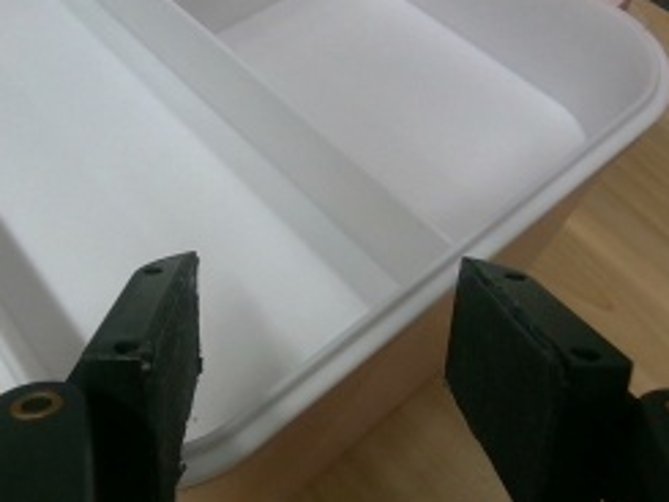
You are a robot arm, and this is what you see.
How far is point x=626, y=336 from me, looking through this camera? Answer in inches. 10.0 inches
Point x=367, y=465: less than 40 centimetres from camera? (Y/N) Y
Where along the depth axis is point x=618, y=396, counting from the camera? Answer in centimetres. 7.1 centimetres
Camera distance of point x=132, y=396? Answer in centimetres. 6.8 centimetres
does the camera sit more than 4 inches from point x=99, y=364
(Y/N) N
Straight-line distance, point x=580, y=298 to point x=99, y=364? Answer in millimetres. 235 millimetres
